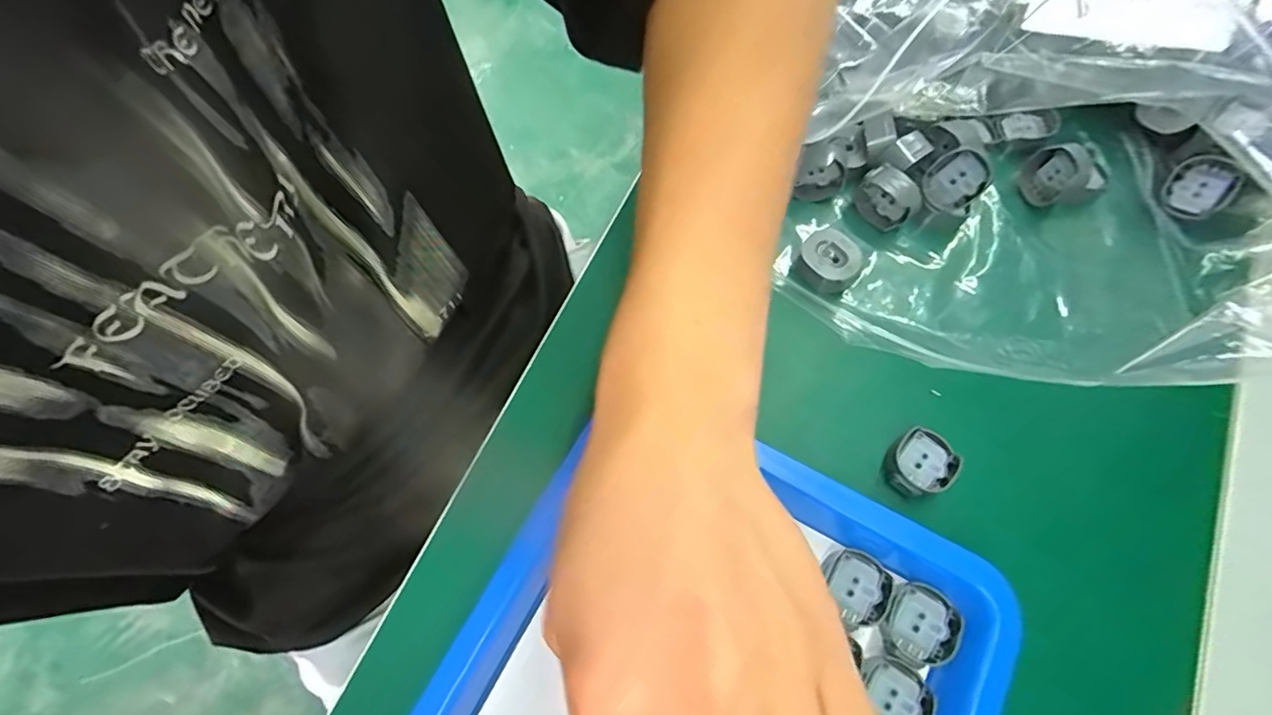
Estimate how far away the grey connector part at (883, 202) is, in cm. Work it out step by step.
Endpoints: (865, 175), (907, 218)
Actual size ~ 3.0 cm
Size in pixels = sqrt((907 - 865)**2 + (218 - 175)**2) = 60 px
Focal length ~ 580 px
Distance = focal length * actual size / size in pixels = 580 * 3.0 / 60 = 29.0 cm
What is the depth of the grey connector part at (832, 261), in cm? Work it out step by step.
Endpoints: (802, 242), (854, 282)
Actual size ~ 3.1 cm
Size in pixels = sqrt((854 - 802)**2 + (282 - 242)**2) = 66 px
Distance = focal length * actual size / size in pixels = 580 * 3.1 / 66 = 27.2 cm
